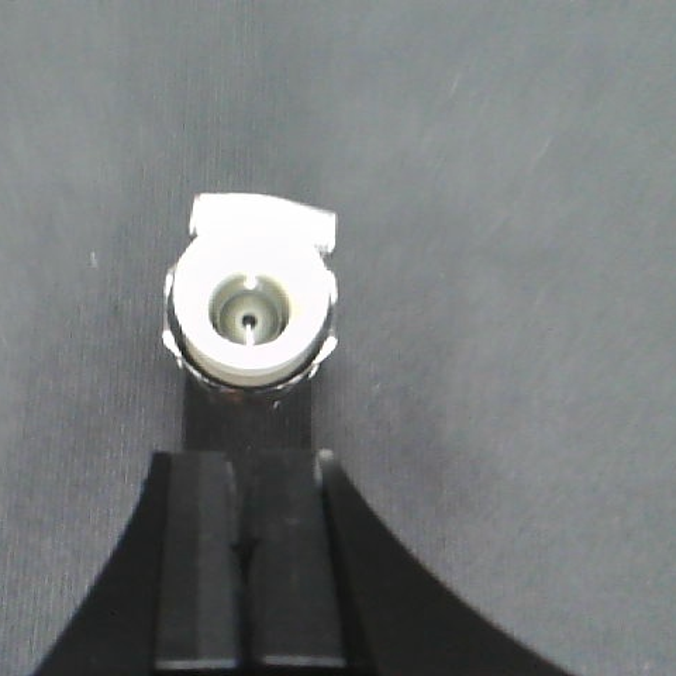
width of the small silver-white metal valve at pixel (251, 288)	4.8 cm
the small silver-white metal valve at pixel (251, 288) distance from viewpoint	20.1 cm
